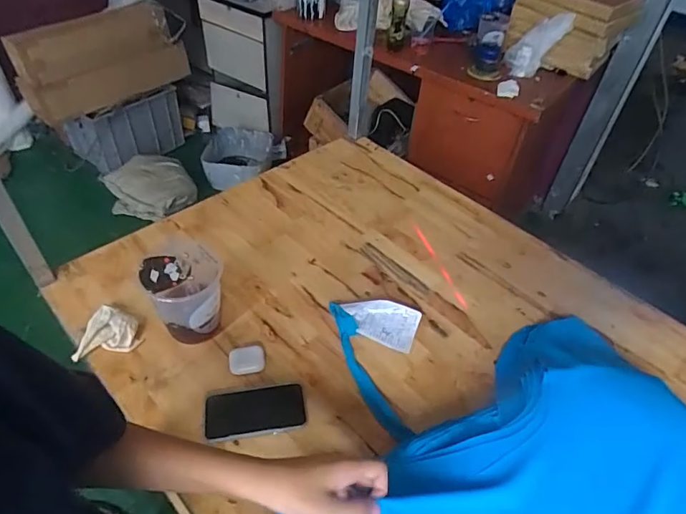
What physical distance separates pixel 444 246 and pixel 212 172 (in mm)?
1564

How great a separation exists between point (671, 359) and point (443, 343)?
1.280ft

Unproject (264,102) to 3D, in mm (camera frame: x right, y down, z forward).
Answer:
(-412, -815, 2495)

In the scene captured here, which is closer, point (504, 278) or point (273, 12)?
point (504, 278)

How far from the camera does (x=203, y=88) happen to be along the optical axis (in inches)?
106.33

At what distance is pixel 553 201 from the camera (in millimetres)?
2258

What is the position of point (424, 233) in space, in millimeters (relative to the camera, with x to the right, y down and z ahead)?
(169, -48, 986)

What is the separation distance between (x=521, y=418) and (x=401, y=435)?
184 mm

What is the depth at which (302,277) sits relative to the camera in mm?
879

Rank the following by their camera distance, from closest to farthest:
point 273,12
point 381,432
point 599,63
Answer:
point 381,432 < point 599,63 < point 273,12

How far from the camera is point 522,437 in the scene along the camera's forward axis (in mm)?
546

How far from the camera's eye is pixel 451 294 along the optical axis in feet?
2.848

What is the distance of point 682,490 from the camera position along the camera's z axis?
0.516m

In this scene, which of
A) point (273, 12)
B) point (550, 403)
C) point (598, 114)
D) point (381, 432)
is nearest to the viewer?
point (550, 403)

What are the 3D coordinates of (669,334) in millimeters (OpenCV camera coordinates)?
(578, 138, 836)

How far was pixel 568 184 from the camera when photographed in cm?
219.9

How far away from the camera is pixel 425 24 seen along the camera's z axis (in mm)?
1683

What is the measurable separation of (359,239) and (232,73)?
191.0 cm

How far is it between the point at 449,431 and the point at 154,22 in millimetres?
2535

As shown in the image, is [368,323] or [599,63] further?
[599,63]

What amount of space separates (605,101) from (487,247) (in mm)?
1284

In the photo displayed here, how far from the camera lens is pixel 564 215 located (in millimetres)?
2298

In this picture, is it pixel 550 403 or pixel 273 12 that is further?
pixel 273 12
